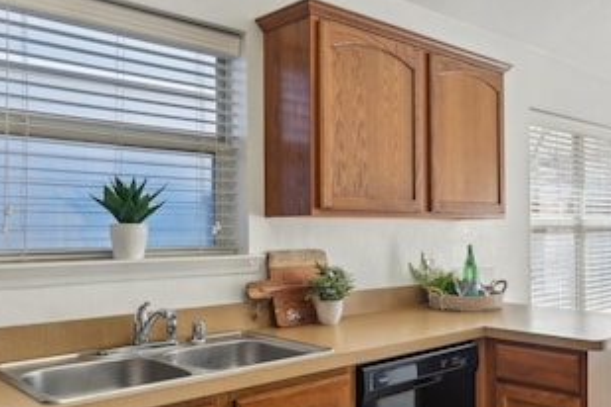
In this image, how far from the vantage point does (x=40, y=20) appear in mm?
2355

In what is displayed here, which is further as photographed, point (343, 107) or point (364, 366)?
point (343, 107)

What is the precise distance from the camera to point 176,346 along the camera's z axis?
2.31m

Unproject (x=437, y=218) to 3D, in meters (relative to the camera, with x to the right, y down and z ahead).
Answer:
(0.64, 0.07, 3.08)

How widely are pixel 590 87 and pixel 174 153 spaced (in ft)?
9.90

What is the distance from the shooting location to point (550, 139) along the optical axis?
13.5 ft

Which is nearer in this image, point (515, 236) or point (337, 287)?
point (337, 287)

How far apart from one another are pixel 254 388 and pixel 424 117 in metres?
1.49

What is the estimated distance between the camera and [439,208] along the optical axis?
2940mm

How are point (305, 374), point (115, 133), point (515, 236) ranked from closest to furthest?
point (305, 374), point (115, 133), point (515, 236)

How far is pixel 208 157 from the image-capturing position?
2733 mm

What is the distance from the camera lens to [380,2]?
3.14m

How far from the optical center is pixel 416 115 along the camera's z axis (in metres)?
2.83

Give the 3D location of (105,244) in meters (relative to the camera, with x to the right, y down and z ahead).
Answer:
(-0.67, 0.14, 2.44)

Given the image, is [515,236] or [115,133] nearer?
[115,133]

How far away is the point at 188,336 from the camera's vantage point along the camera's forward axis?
2.44 m

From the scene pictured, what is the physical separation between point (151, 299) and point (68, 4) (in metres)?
1.01

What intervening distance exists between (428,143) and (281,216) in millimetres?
748

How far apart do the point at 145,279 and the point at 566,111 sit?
2.95m

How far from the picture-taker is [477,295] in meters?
2.96

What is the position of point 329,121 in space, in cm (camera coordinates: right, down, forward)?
(10, -31, 253)

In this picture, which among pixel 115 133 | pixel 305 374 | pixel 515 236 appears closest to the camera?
pixel 305 374

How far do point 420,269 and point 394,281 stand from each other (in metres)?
0.17
